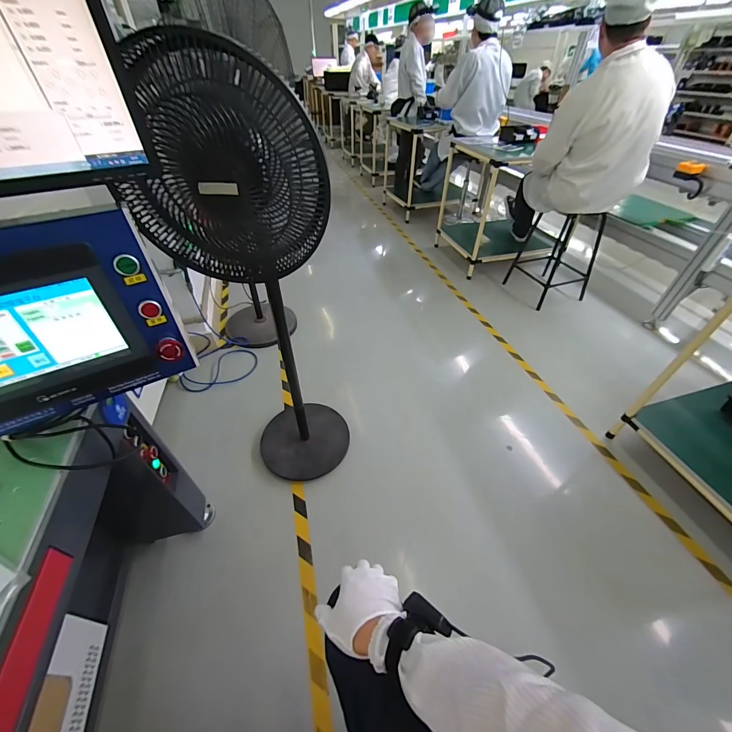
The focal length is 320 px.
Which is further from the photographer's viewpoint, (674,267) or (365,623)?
(674,267)

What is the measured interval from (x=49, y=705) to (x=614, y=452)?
1.88 metres

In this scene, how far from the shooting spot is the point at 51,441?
21.78 inches

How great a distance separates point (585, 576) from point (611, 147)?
1700 mm

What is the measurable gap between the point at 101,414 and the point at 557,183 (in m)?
2.04

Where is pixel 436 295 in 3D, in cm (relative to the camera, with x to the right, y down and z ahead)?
(50.0, -50.3, 230.3)

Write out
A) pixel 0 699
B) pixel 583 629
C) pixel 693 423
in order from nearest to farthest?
pixel 0 699, pixel 583 629, pixel 693 423

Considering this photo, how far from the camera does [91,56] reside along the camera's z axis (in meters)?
0.34

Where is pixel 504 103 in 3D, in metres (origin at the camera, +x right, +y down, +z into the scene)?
(0.943, -1.792, 2.207)

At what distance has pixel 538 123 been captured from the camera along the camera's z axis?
7.160ft

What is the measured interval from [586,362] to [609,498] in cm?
107.2

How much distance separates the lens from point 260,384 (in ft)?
5.31

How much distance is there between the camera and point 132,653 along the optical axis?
89.8 cm

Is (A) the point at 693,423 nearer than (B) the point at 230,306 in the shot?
Yes

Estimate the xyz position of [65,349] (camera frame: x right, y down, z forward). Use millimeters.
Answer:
(-440, -24, 474)

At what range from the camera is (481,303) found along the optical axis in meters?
2.37

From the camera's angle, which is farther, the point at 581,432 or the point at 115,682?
the point at 581,432

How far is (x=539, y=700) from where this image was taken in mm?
296

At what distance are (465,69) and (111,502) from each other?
2977mm

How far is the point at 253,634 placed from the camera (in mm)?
968

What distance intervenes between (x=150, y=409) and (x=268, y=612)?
0.88 metres

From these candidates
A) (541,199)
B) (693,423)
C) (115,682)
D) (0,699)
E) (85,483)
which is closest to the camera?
(0,699)

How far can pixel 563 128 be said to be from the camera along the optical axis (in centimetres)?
146.9
